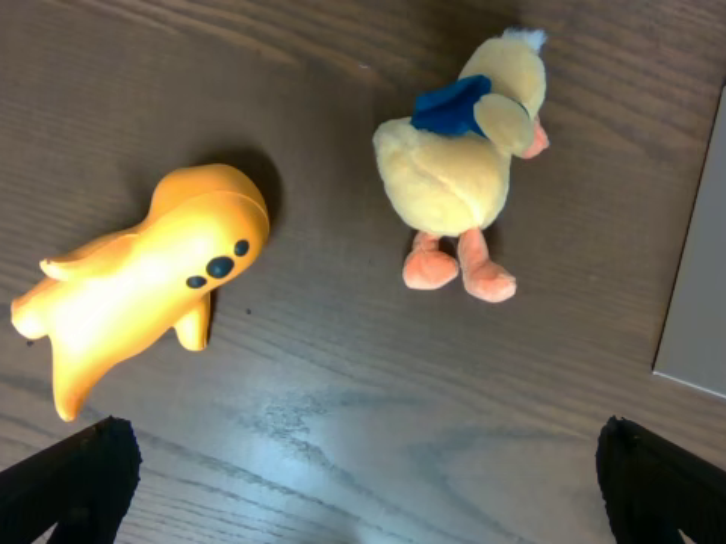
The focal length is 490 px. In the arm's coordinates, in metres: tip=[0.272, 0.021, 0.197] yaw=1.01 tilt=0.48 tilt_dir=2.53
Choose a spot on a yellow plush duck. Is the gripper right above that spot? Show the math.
Yellow plush duck: at (446, 148)
Where the gripper would land: (351, 335)
Error right in the picture ≈ 0.047 m
Error up in the picture ≈ 0.099 m
Picture right, in the arm's axes = (cos(yaw), sin(yaw)) = (cos(1.01), sin(1.01)) = (0.532, 0.847)
Picture up, in the arm's axes = (-sin(yaw), cos(yaw)) = (-0.847, 0.532)
Move = error right * picture right + error up * picture up = 0.047 * (0.532, 0.847) + 0.099 * (-0.847, 0.532) = (-0.059, 0.092) m
Target = tip + move = (0.272, 0.021) + (-0.059, 0.092) = (0.213, 0.113) m
Length of the move = sqrt((-0.059)^2 + 0.092^2) = 0.109 m
Lined up (within 0.02 m)? 0.109 >= 0.02, so no
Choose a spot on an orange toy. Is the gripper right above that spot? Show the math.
Orange toy: at (124, 289)
Where the gripper would land: (351, 335)
Error right in the picture ≈ -0.111 m
Error up in the picture ≈ 0.027 m
Picture right, in the arm's axes = (cos(yaw), sin(yaw)) = (cos(1.01), sin(1.01)) = (0.532, 0.847)
Picture up, in the arm's axes = (-sin(yaw), cos(yaw)) = (-0.847, 0.532)
Move = error right * picture right + error up * picture up = -0.111 * (0.532, 0.847) + 0.027 * (-0.847, 0.532) = (-0.082, -0.080) m
Target = tip + move = (0.272, 0.021) + (-0.082, -0.080) = (0.190, -0.059) m
Length of the move = sqrt((-0.082)^2 + (-0.080)^2) = 0.115 m
Lined up (within 0.02 m)? 0.115 >= 0.02, so no
